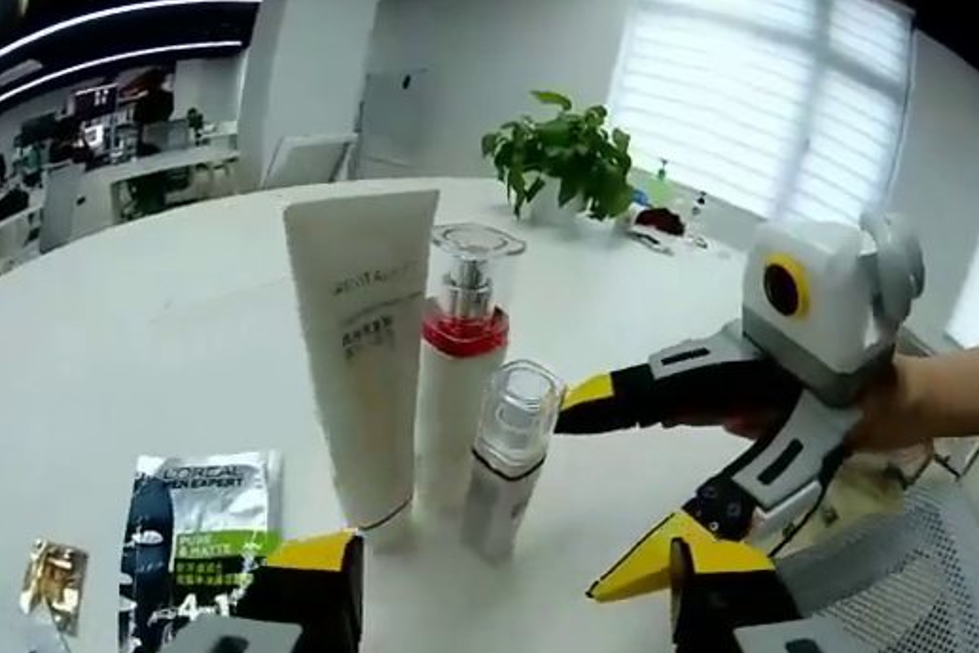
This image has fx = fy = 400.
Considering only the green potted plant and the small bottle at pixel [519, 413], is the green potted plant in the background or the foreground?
the background
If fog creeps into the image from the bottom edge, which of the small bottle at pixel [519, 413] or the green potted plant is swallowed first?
the small bottle
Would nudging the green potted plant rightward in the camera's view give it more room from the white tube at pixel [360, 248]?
yes
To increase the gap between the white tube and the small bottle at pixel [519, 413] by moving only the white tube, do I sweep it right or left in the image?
left
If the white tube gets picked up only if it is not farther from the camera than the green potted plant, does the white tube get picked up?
yes
